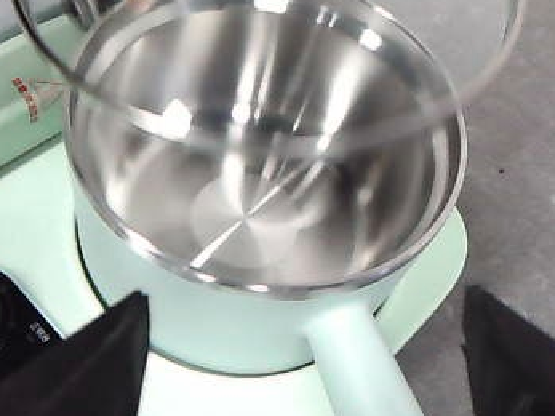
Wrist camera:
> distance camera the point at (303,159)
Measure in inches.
14.1 in
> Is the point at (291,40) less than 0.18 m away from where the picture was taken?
nope
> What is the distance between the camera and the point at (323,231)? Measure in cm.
35.2 cm
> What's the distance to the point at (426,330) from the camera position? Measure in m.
0.399 m
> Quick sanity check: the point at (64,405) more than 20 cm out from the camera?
nope
